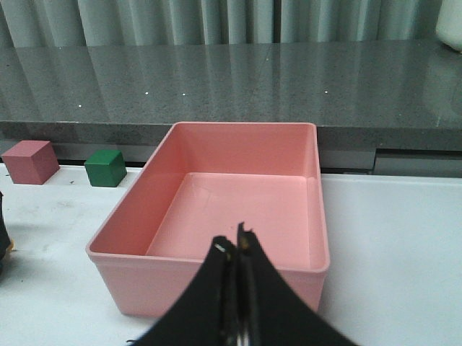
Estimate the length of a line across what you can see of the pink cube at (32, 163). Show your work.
Physical size: about 9.5 cm
Opposite edges: (22, 140), (41, 184)
Apparent size = sqrt((41 - 22)^2 + (184 - 140)^2) = 48 px
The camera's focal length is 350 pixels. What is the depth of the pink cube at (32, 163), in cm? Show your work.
Distance from the camera = focal length * physical size / apparent size = 350 * 9.5 / 48 = 69.3 cm
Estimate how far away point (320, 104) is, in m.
0.681
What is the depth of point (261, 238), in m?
0.498
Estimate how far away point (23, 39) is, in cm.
130.1
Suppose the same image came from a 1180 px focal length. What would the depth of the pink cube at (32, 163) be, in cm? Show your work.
Distance from the camera = focal length * physical size / apparent size = 1180 * 9.5 / 48 = 233.5 cm
